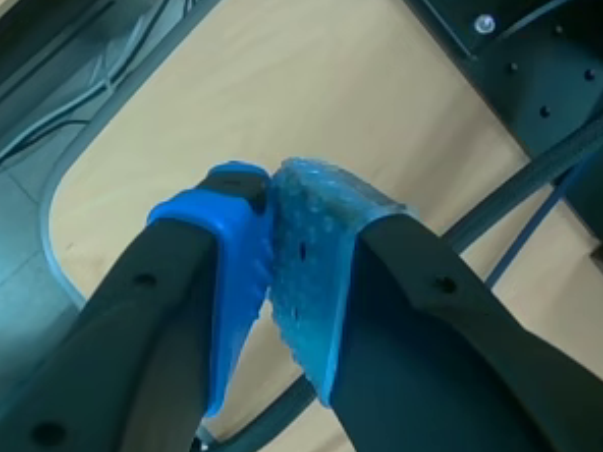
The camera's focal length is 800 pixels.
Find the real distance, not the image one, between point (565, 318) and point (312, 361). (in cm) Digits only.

38.4

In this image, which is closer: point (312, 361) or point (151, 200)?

point (312, 361)

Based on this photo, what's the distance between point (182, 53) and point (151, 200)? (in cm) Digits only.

8.1

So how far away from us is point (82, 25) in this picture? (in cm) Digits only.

63.5

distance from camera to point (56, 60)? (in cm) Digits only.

67.7

